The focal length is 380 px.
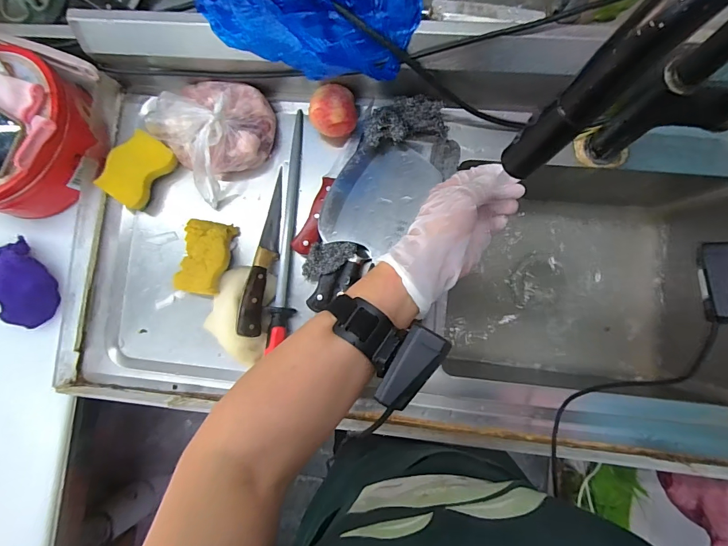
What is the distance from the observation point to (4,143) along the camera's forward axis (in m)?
0.495

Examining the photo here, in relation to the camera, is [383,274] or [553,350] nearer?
[383,274]

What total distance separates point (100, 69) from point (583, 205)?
2.719 feet

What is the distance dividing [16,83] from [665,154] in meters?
0.860

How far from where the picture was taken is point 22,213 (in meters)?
0.529

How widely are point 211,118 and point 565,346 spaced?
68.8cm

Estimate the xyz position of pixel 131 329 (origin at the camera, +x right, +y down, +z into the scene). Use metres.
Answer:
(-0.353, 0.086, 0.580)

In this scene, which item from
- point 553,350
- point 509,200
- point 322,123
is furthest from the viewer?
point 553,350

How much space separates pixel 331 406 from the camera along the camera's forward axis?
29.6cm

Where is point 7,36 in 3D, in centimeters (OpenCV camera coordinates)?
(-50.1, -33.2, 53.7)

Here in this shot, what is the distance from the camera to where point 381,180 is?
1.748 ft

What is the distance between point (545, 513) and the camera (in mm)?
226

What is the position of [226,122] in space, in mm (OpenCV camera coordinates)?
(-185, -203, 514)

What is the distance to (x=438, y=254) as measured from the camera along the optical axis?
32.2cm

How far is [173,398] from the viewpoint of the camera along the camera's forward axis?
0.532 metres

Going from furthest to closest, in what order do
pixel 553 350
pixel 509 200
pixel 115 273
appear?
pixel 553 350
pixel 115 273
pixel 509 200

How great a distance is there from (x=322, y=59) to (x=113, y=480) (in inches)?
31.26

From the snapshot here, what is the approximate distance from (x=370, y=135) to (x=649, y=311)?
1.956ft

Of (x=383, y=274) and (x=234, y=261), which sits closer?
(x=383, y=274)

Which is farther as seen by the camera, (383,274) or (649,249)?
(649,249)

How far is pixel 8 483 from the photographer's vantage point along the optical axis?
1.005 metres

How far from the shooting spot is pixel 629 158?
1.761ft

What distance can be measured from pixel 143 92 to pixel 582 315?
82.3 cm
